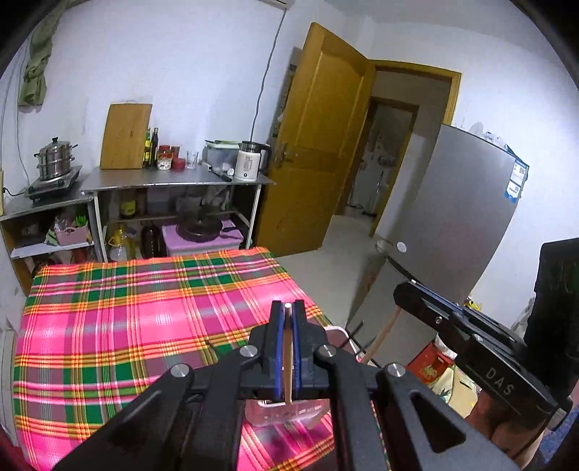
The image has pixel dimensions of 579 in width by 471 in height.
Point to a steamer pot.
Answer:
(55,160)

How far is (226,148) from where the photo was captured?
4.309 ft

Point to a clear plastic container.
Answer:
[286,413]

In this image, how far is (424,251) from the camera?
3.070 ft

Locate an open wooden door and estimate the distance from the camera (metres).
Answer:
[318, 144], 1.559 metres

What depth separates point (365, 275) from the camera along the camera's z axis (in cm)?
212.2

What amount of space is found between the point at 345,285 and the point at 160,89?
2.097 m

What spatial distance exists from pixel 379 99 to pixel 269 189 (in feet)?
8.008

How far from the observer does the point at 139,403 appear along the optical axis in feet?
0.149

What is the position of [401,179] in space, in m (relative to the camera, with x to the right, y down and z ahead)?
(1.495, -0.905, 2.524)

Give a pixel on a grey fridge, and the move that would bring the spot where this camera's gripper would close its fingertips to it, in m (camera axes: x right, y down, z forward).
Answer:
[453, 218], offset (0.758, -0.175, 0.665)

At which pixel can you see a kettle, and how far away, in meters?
[249,161], 1.235 meters

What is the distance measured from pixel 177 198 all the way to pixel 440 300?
1.590m

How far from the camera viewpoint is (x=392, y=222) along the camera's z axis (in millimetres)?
2752

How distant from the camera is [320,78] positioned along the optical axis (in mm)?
1219

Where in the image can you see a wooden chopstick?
[287, 358]

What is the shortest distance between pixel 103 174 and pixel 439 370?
2.326 m

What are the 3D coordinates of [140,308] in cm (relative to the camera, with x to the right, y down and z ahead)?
(-31.2, 12.6, 39.2)

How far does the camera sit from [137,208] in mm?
1244

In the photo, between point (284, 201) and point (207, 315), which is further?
point (284, 201)

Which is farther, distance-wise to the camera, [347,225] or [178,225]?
[347,225]

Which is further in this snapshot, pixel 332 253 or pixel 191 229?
pixel 332 253

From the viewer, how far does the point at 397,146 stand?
294.2 cm
